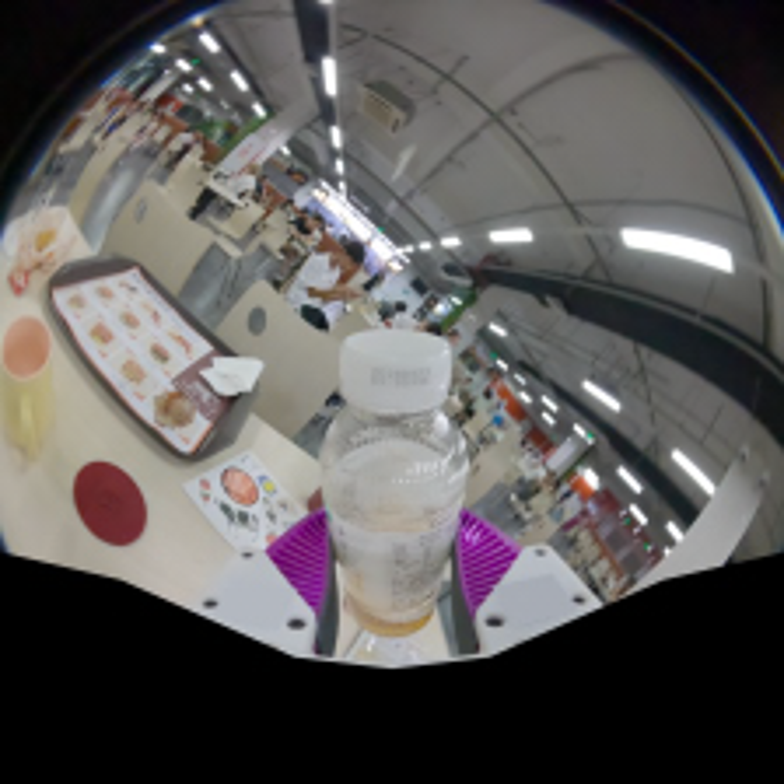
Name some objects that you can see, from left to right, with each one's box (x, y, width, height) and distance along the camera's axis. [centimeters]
- white crumpled tissue: [200, 357, 62, 39], 45.6 cm
- beige chair: [217, 280, 123, 158], 77.6 cm

